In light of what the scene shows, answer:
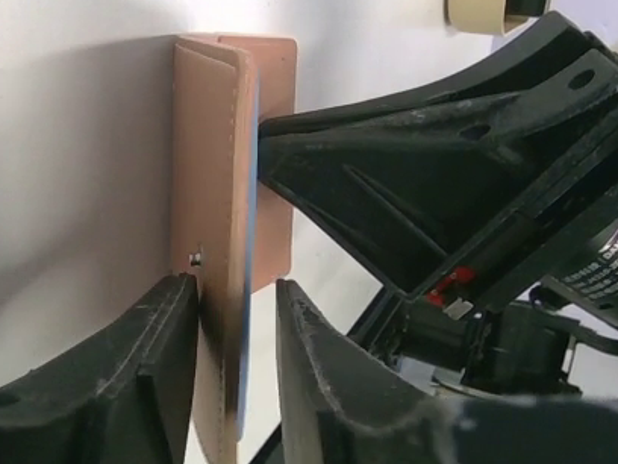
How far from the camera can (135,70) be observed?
164mm

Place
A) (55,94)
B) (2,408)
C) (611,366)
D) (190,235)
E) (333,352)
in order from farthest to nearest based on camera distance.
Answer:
(611,366) > (190,235) > (55,94) > (333,352) > (2,408)

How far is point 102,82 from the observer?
153mm

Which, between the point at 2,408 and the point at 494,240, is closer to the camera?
the point at 2,408

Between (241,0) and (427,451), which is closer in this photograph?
(427,451)

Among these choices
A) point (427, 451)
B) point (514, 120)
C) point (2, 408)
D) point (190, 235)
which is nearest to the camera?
point (427, 451)

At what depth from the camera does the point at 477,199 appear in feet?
0.676

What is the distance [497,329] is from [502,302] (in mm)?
299

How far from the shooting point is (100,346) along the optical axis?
9.2cm

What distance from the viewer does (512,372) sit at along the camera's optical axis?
485mm

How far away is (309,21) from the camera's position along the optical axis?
0.257 m

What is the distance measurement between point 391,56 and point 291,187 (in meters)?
0.191

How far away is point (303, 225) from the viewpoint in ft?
1.022

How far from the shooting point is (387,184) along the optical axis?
211 millimetres

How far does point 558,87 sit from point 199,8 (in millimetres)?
117

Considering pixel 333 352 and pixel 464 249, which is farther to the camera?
pixel 464 249

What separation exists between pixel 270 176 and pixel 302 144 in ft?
0.055

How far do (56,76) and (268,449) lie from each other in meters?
0.270

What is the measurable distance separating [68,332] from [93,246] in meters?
0.026

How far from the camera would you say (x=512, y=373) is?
1.591ft

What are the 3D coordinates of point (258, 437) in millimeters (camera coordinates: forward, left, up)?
(326, 29, -113)

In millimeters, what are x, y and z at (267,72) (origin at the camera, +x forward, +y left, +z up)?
(214, 16, 58)

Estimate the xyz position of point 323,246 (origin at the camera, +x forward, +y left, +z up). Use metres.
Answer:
(0.347, -0.007, -0.008)
